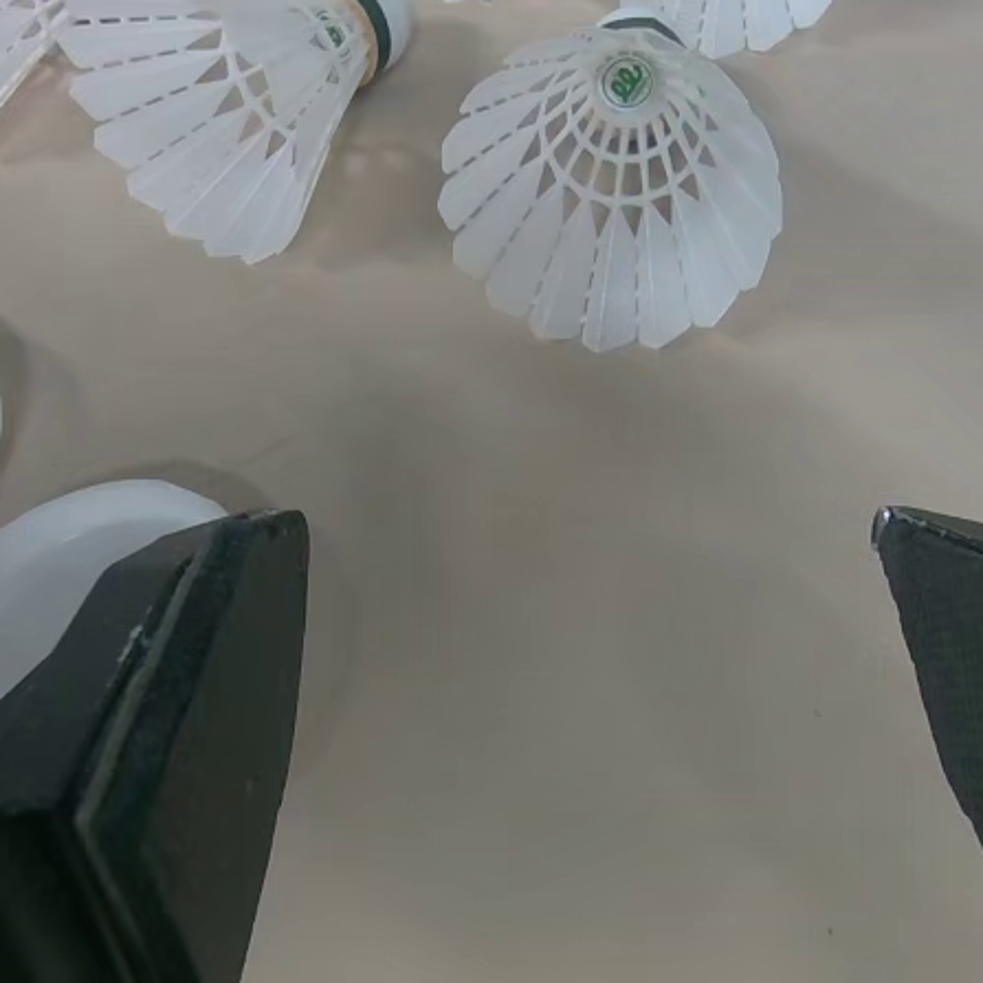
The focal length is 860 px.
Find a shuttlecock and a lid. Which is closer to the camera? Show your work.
Shuttlecock: at (619, 181), depth ≈ 16.2 cm
Lid: at (27, 610), depth ≈ 13.6 cm
Compare the depths: 13.6 < 16.2
Closer to the camera: lid
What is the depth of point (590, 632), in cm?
12.7
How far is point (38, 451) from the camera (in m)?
0.16
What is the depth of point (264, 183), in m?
0.17
